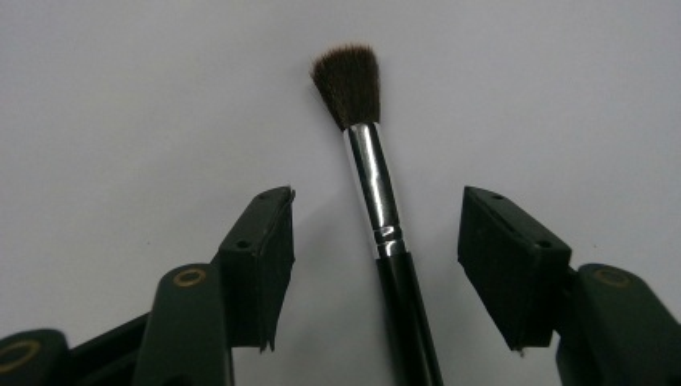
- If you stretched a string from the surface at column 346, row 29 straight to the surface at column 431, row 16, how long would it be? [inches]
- 1.4 inches
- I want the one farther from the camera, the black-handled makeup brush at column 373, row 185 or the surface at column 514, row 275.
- The black-handled makeup brush at column 373, row 185
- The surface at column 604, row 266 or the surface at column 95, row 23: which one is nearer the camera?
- The surface at column 604, row 266
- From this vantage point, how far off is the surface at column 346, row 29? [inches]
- 5.6 inches
